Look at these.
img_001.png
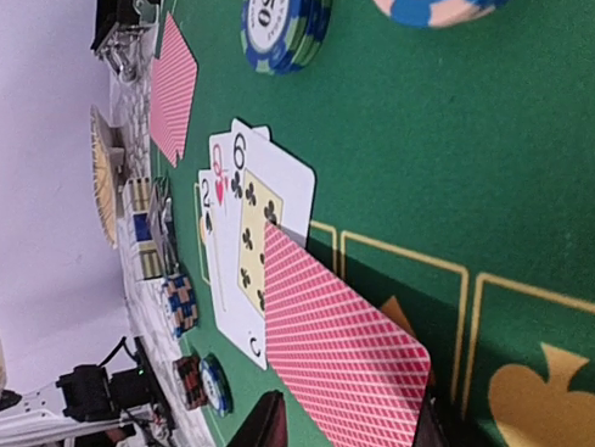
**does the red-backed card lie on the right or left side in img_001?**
left

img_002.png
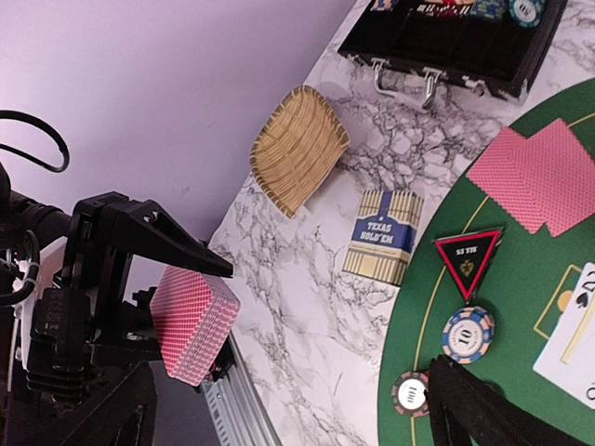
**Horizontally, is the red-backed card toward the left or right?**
right

